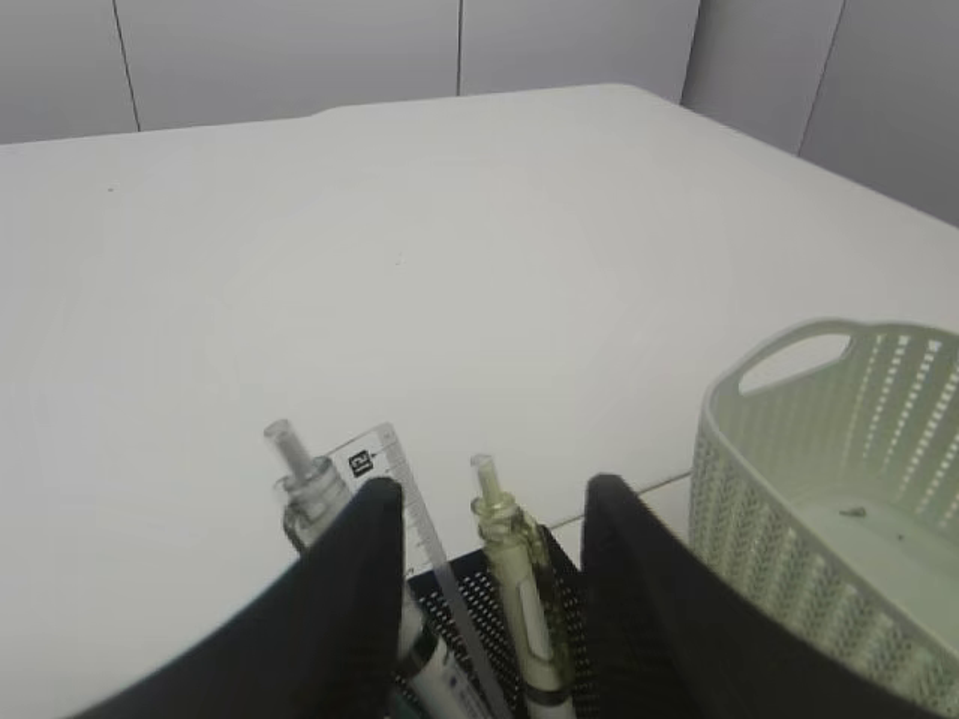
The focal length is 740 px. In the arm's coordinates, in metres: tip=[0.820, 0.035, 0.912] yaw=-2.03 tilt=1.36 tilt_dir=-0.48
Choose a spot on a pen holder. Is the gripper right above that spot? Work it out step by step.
Pen holder: pixel (477, 584)
Where the gripper would land: below the image
Error right in the image ≈ 0.002 m
Error up in the image ≈ 0.048 m
Image right, in the arm's axes = (cos(yaw), sin(yaw)) = (cos(-2.03), sin(-2.03)) = (-0.443, -0.896)
Image up, in the arm's axes = (-sin(yaw), cos(yaw)) = (0.896, -0.443)
Move = error right * image right + error up * image up = 0.002 * (-0.443, -0.896) + 0.048 * (0.896, -0.443) = (0.042, -0.023) m
New position = tip + move = (0.820, 0.035) + (0.042, -0.023) = (0.862, 0.012) m
Distance to move = sqrt(0.042^2 + (-0.023)^2) = 0.048 m
Lined up (within 0.02 m)? 0.048 >= 0.02, so no
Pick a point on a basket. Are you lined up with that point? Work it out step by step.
Basket: pixel (824, 508)
Where the gripper would land: below the image
Error right in the image ≈ 0.172 m
Error up in the image ≈ 0.166 m
Image right, in the arm's axes = (cos(yaw), sin(yaw)) = (cos(-2.03), sin(-2.03)) = (-0.443, -0.896)
Image up, in the arm's axes = (-sin(yaw), cos(yaw)) = (0.896, -0.443)
Move = error right * image right + error up * image up = 0.172 * (-0.443, -0.896) + 0.166 * (0.896, -0.443) = (0.073, -0.228) m
New position = tip + move = (0.820, 0.035) + (0.073, -0.228) = (0.893, -0.193) m
Distance to move = sqrt(0.073^2 + (-0.228)^2) = 0.239 m
Lined up (within 0.02 m)? 0.239 >= 0.02, so no
